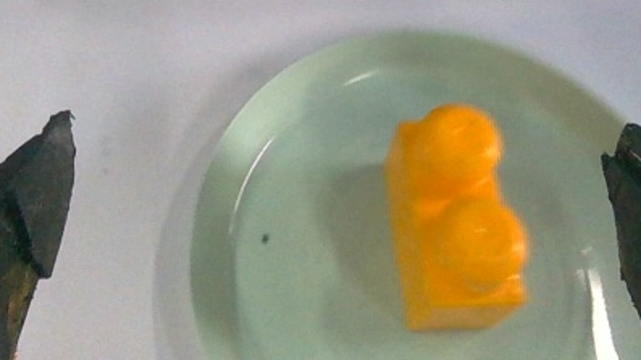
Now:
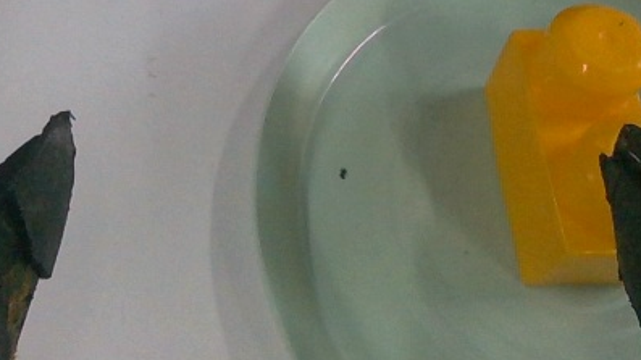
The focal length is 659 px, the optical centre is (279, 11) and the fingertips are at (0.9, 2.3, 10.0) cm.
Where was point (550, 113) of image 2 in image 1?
[424, 190]
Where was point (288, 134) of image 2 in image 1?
[220, 204]
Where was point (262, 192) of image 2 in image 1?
[197, 255]
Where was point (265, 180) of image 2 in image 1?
[200, 243]
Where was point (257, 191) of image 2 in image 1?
[193, 253]
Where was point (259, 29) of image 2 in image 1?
[200, 111]
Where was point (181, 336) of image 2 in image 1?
out of view
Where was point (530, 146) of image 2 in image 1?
[411, 216]
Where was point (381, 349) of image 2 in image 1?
out of view
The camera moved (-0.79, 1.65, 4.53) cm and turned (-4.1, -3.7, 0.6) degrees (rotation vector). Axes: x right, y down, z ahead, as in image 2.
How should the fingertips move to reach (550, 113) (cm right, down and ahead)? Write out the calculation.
In image 1: (424, 190)
Lens distortion: small
With the camera's turn undone = (424, 190) rotated by (4.1, 3.7, -0.6) degrees = (468, 141)
Shift in x = 468 - 550 = -82 px
Pixels from centre = 468 - 279 = 189 px
Depth = (focal length * move right - pixels from centre * move ahead) / shift = (659 * (-0.79) - 189 * 4.53) / (-82) = (-520.61 - 856.17) / (-82) = -1376.78 / (-82) = 16.8 cm
Right of the camera = (x - centre x) * depth / focal length = (550 - 279) * 16.8 / 659 = 6.9 cm
Down from the camera = (y - centre y) * depth / focal length = (113 - 11) * 16.8 / 659 = 2.6 cm
Offset = (right, down, depth) - fingertips = (6.9, 2.6, 16.8) - (0.9, 2.3, 10.0) = (6.0, 0.3, 6.8) cm
Between the fingers? no
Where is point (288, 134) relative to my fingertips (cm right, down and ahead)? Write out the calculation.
In image 1: (220, 204)
Lens distortion: small
With the camera's turn undone = (220, 204) rotated by (4.1, 3.7, -0.6) degrees = (265, 154)
Shift in x = 265 - 288 = -23 px
Pixels from centre = 265 - 279 = -14 px
Depth = (focal length * move right - pixels from centre * move ahead) / shift = (659 * (-0.79) - (-14) * 4.53) / (-23) = (-520.61 - (-63.42)) / (-23) = -457.19 / (-23) = 19.9 cm
Right of the camera = (x - centre x) * depth / focal length = (288 - 279) * 19.9 / 659 = 0.3 cm
Down from the camera = (y - centre y) * depth / focal length = (134 - 11) * 19.9 / 659 = 3.7 cm
Offset = (right, down, depth) - fingertips = (0.3, 3.7, 19.9) - (0.9, 2.3, 10.0) = (-0.6, 1.4, 9.9) cm
Between the fingers? no
